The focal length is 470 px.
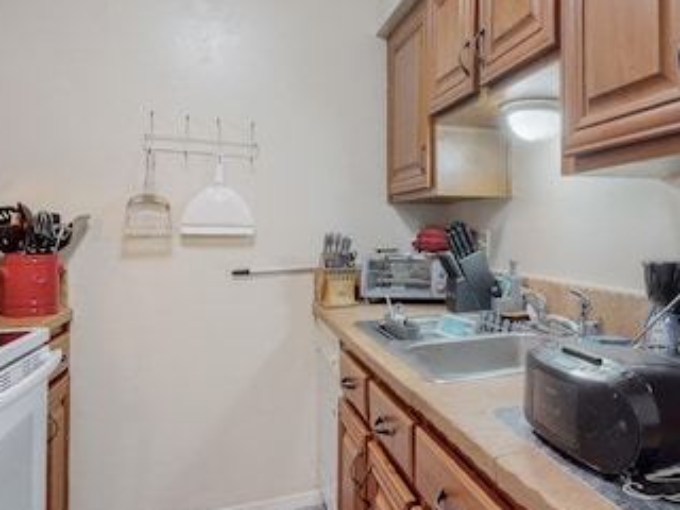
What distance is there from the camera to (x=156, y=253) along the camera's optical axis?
197 centimetres

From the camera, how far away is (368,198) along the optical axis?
2.19 m

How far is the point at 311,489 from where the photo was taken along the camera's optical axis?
2160mm

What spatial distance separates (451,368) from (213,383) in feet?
3.70

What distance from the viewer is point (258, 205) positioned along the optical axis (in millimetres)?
2072

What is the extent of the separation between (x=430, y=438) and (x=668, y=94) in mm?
745

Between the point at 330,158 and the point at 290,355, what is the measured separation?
910 millimetres

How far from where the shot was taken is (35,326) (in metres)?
1.56

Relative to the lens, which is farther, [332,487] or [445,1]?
[332,487]

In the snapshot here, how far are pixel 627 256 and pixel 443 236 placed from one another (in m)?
0.81

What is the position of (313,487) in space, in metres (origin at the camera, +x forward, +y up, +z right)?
(2.16, -1.03, -0.10)

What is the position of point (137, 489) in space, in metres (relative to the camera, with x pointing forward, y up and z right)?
(1.98, -0.92, -0.78)

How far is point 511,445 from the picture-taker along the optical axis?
70 cm

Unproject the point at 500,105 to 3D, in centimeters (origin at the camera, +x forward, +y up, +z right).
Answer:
(143, 49, 53)

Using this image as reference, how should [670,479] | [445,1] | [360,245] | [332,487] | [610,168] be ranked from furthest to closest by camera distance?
[360,245] → [332,487] → [445,1] → [610,168] → [670,479]

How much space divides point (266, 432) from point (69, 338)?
2.86 feet

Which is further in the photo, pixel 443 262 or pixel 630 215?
pixel 443 262

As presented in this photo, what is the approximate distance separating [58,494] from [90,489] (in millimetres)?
172

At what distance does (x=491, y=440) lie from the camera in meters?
0.72

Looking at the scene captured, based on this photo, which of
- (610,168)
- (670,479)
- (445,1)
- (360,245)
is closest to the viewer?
(670,479)

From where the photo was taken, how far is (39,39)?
1.82 meters

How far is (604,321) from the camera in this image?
4.09 feet
